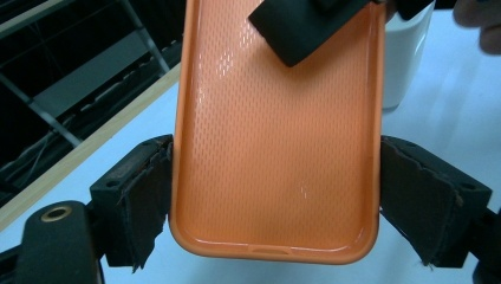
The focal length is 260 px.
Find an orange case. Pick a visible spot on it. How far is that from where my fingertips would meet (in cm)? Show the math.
Where the fingertips would meet: pixel (272, 159), depth ~ 11.4 cm
Orange case: pixel (275, 179), depth ~ 10.0 cm
Forward = object depth - fingertip depth = 10.0 - 11.4 = -1.4 cm
Right of the fingertips ~ 0.0 cm
Down from the fingertips ~ 0.7 cm
Total distance = sqrt(forward**2 + right**2 + down**2) = sqrt((-1.4)**2 + 0.0**2 + 0.7**2) = 1.6 cm
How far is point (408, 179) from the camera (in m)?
0.077
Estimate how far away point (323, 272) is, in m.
0.191
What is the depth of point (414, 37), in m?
0.213
